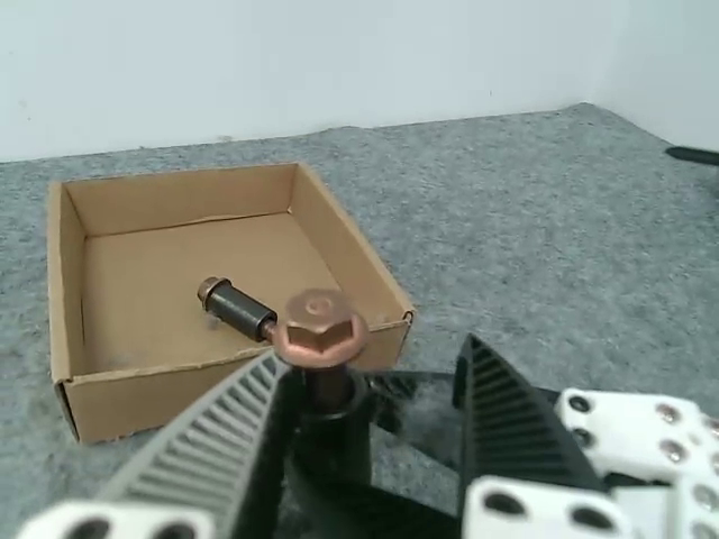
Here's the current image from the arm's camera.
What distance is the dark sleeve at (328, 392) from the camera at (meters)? about 0.118 m
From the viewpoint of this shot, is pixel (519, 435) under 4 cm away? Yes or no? no
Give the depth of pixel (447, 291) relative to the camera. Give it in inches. about 14.0 in
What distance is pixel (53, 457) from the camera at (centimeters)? about 22.5 cm
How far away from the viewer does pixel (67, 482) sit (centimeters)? about 21.8 cm
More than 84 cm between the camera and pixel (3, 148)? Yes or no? no
